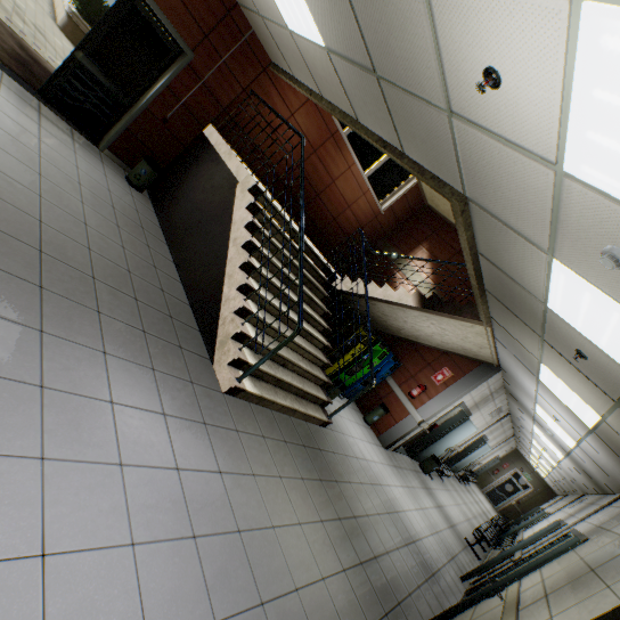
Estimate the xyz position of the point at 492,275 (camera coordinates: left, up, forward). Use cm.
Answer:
(-224, 42, 459)

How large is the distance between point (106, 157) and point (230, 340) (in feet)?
14.6

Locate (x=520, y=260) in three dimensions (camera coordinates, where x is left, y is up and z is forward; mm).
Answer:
(-2029, 474, 3637)

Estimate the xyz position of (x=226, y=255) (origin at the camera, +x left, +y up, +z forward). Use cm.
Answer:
(122, 77, 524)

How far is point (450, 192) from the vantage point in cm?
380

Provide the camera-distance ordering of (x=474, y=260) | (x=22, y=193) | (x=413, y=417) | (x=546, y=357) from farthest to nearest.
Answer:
(x=413, y=417) > (x=546, y=357) > (x=474, y=260) > (x=22, y=193)

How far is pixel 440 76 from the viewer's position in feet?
8.80

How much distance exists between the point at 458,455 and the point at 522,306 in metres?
13.1

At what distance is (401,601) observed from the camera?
430cm

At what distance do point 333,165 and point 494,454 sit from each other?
18.4 meters

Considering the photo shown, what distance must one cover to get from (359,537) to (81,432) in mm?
3706

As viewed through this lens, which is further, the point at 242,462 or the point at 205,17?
the point at 205,17

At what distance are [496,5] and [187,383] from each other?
358 cm

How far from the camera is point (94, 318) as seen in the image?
3.11 m

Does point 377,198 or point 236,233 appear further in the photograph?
point 377,198

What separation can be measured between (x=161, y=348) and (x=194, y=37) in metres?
5.27

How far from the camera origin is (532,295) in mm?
4012

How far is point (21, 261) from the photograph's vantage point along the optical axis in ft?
9.31

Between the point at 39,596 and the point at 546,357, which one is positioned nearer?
the point at 39,596

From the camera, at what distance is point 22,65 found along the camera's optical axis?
589cm

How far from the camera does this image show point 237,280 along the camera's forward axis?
4766 millimetres

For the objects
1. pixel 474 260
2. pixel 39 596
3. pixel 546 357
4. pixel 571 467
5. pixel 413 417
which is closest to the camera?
pixel 39 596

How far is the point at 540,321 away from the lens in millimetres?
4314
